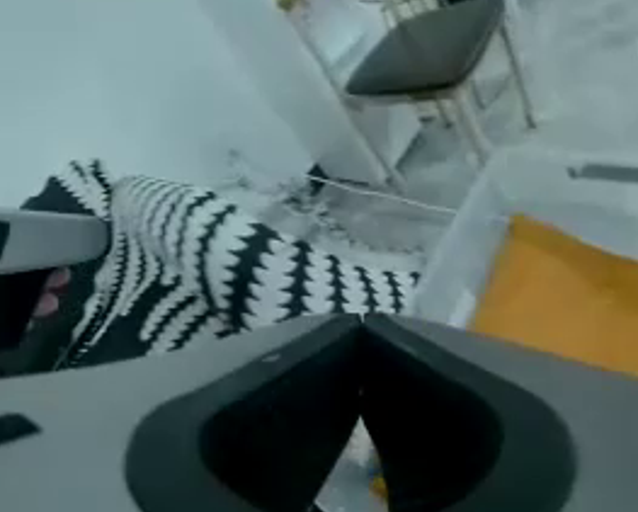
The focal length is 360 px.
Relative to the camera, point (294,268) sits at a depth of 429 millimetres.
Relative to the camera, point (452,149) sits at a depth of 1108 millimetres.
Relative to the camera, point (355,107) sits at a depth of 855 millimetres.
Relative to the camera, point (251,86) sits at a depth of 1086 millimetres.
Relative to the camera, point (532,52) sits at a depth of 1142 millimetres.
